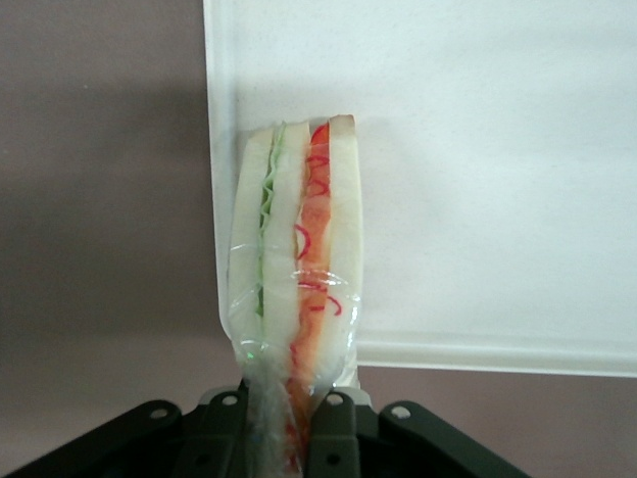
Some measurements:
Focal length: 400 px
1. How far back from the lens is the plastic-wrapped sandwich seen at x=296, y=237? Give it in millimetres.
The depth of the plastic-wrapped sandwich seen at x=296, y=237 is 138 millimetres.
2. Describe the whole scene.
A sandwich in clear plastic, with green and red-orange layers between white bread, is held by a black gripper at the bottom of the view. Behind it, a white tray lies on a plain brownish-grey surface.
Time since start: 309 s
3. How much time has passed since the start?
309 seconds
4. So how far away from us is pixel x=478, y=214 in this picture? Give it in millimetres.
The camera is separated from pixel x=478, y=214 by 216 millimetres.
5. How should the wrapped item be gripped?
Gently, to avoid squashing it.
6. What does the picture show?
A black gripper holds a plastic-wrapped sandwich over the edge of a white tray.
